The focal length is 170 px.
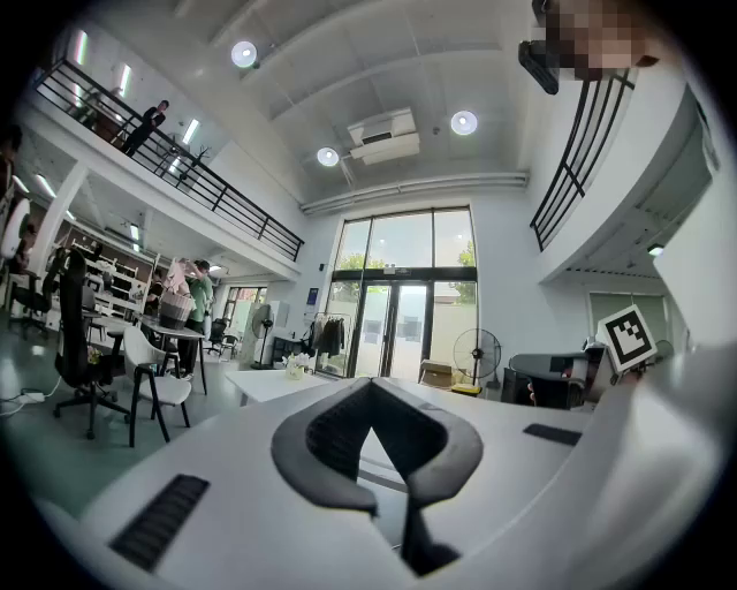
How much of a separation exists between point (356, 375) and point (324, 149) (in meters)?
5.212

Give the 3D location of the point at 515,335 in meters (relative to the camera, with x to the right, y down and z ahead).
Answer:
(2.540, 0.713, 2.459)

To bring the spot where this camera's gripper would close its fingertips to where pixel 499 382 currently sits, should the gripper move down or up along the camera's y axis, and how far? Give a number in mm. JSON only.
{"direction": "down", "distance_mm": 1405}

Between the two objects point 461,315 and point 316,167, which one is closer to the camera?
point 461,315

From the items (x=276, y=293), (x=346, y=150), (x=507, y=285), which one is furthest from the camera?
(x=276, y=293)

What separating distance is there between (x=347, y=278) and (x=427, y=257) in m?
2.042

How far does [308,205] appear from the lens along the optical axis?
4.864m

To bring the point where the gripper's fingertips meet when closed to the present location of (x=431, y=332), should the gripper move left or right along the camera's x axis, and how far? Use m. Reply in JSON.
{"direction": "right", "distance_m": 1.240}

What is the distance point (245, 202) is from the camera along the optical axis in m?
3.332

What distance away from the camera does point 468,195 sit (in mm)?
3536

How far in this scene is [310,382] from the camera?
3.497 ft

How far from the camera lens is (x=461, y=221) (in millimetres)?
3735

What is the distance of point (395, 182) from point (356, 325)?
360.4 centimetres

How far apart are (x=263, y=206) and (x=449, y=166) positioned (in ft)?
16.089

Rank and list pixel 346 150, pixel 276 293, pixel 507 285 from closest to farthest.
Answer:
pixel 507 285 → pixel 346 150 → pixel 276 293

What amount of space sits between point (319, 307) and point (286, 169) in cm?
402.6

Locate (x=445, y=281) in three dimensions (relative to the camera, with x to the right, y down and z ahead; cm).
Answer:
(162.1, -27.8, 351.9)

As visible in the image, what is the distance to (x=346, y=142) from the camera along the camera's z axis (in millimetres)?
3669

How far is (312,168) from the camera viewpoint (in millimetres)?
4539

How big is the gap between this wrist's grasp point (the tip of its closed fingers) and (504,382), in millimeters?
3204

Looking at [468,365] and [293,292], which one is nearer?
[468,365]

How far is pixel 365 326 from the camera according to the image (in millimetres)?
3939

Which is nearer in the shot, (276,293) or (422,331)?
(422,331)

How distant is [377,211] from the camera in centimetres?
455.3

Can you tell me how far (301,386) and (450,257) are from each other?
12.256 feet

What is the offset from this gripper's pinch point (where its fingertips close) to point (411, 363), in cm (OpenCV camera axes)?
(85.8, 133.4, 321.5)

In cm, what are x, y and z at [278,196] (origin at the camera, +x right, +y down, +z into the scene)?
(-252.7, -275.1, 417.2)
